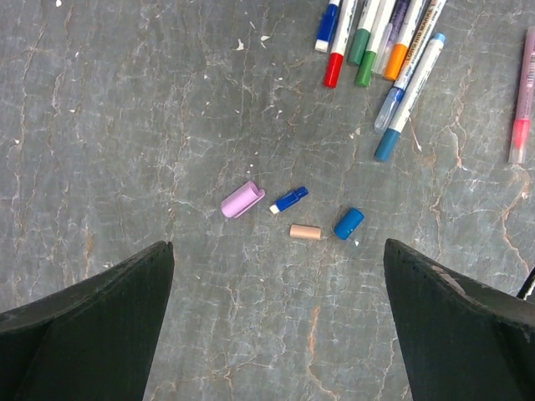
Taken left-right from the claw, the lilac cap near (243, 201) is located 1.3 inches left.
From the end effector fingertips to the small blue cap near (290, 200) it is 8.2 inches.
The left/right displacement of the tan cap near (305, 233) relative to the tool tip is 1.0 inches right.
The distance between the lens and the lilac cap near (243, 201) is 14.0 inches.
